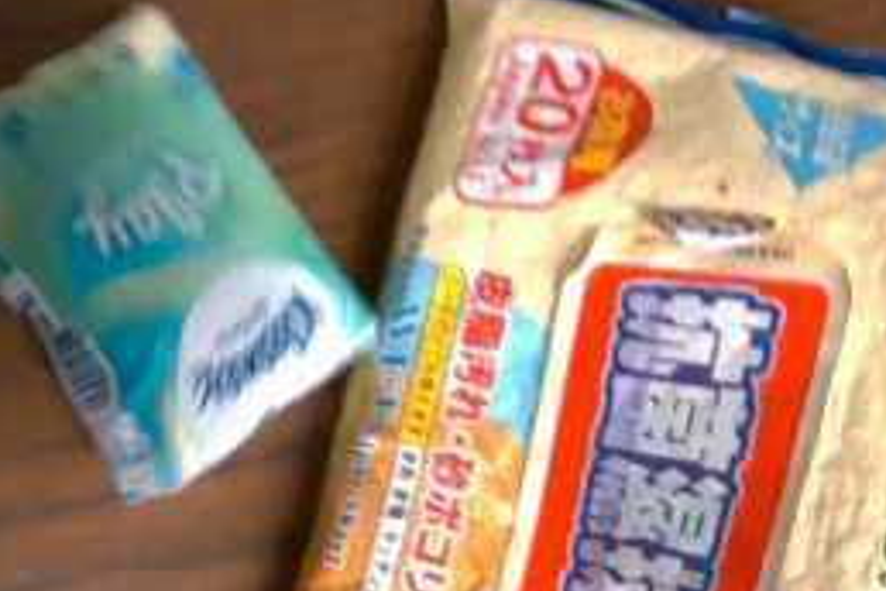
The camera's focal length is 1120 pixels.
The true length of the teal pouch, not its pixel size, is 0.069 meters.
The estimated depth of the teal pouch from the camera is 0.184 meters.
For the teal pouch, the width is 0.049 meters.
